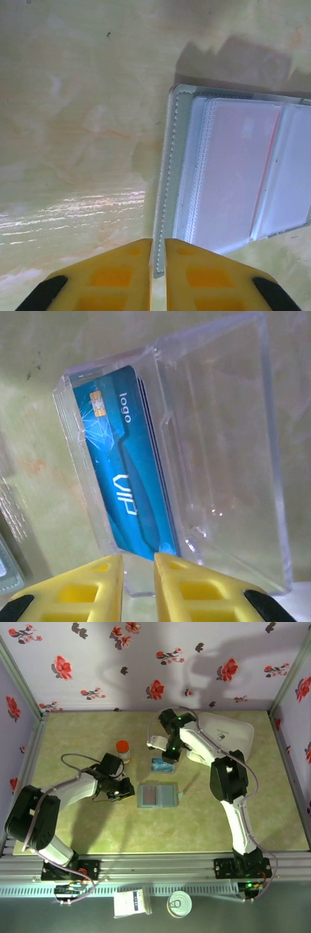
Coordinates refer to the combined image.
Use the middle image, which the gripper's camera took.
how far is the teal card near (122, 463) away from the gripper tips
Close to 4.3 centimeters.
